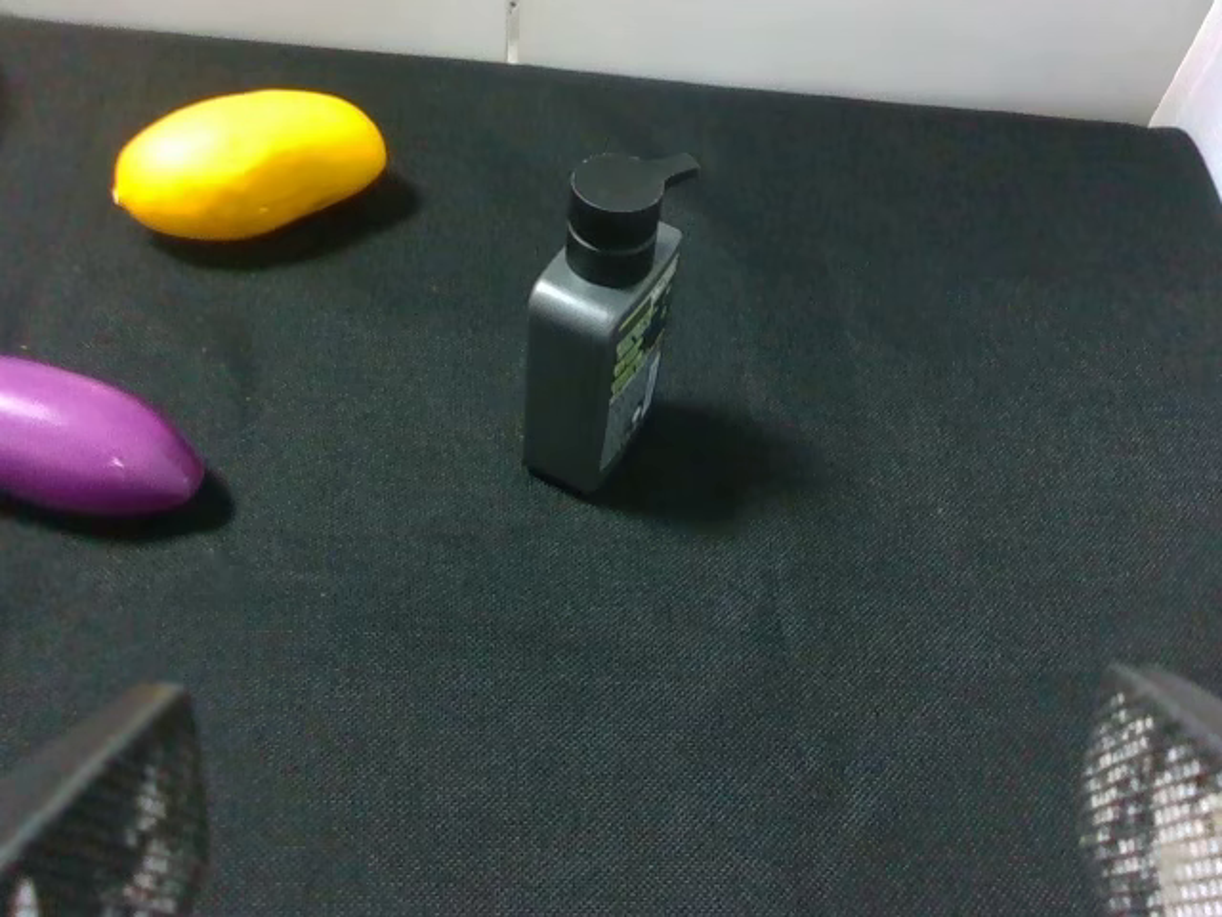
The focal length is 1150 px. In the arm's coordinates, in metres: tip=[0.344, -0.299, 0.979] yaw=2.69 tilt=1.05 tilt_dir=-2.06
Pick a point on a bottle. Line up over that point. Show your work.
Bottle: at (600, 300)
Spot straight below the gripper: below the image
Offset right in the image ≈ 0.007 m
Offset up in the image ≈ 0.244 m
Image right, in the arm's axes = (cos(yaw), sin(yaw)) = (cos(2.69), sin(2.69)) = (-0.900, 0.436)
Image up, in the arm's axes = (-sin(yaw), cos(yaw)) = (-0.436, -0.900)
Move = offset right × image right + offset up × image up = 0.007 × (-0.900, 0.436) + 0.244 × (-0.436, -0.900) = (-0.113, -0.217) m
Goal = tip + move = (0.344, -0.299) + (-0.113, -0.217) = (0.231, -0.516) m
Distance to move = √((-0.113)² + (-0.217)²) = 0.245 m
Lined up before moving (within 0.02 m)? 0.245 ≥ 0.02, so no
